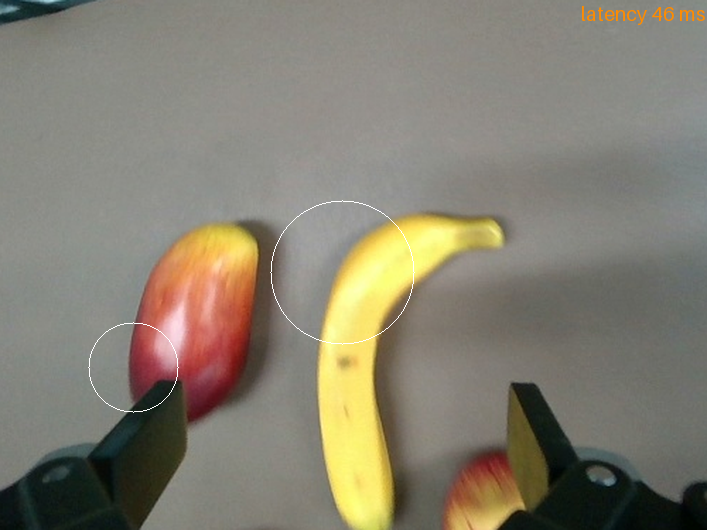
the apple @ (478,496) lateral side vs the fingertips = Right
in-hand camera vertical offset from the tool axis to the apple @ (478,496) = 9.4 cm down
